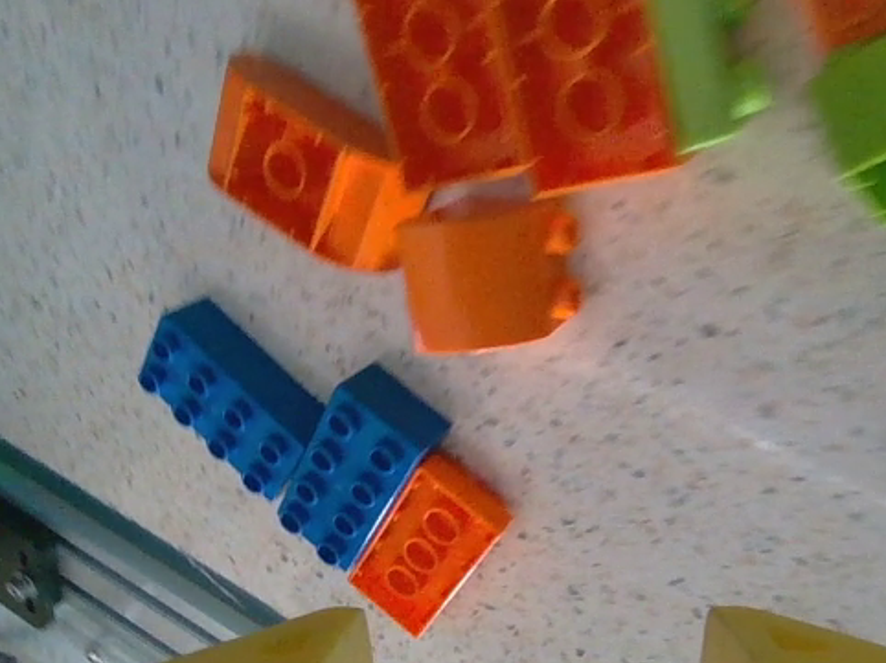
**Question:** Does the small curved orange lego at (298, 157) sit sideways between the orange brick at (445, 522) and the image's left edge?
**Answer:** yes

**Question:** Does a rightward nudge carry the small curved orange lego at (298, 157) toward the centre or away from the centre of the image?
**Answer:** toward the centre

